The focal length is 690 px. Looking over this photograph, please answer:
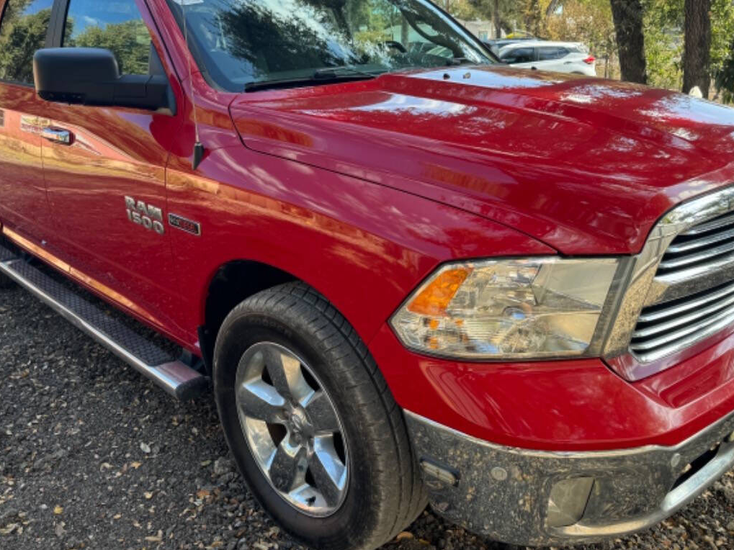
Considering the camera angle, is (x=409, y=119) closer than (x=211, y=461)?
Yes

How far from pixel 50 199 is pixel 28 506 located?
1.40 metres

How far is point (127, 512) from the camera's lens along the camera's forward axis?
250 cm

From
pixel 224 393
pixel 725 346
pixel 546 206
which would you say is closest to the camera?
pixel 546 206

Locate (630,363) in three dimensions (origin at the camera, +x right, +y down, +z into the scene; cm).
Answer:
(62, 21, 164)

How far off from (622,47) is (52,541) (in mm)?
8690

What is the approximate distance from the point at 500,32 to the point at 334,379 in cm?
5091

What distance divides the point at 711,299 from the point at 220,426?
2.06 meters

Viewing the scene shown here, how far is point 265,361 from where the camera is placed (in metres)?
2.21

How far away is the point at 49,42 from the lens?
10.8 feet

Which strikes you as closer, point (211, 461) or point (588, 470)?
point (588, 470)

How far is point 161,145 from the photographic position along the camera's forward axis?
2.41m

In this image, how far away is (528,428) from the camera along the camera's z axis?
5.14 feet

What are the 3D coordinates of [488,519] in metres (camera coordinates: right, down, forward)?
(0.30, 0.61, 1.73)

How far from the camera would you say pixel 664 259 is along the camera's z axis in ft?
5.29

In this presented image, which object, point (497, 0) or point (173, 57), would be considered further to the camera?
point (497, 0)

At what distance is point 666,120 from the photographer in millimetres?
2012

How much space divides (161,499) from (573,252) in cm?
183

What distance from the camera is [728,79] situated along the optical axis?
26.5 feet

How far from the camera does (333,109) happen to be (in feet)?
7.03

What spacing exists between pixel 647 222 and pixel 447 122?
26.7 inches

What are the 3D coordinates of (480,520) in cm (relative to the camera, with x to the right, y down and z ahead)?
(29, 62, 174)

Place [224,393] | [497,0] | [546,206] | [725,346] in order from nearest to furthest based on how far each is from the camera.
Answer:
[546,206], [725,346], [224,393], [497,0]
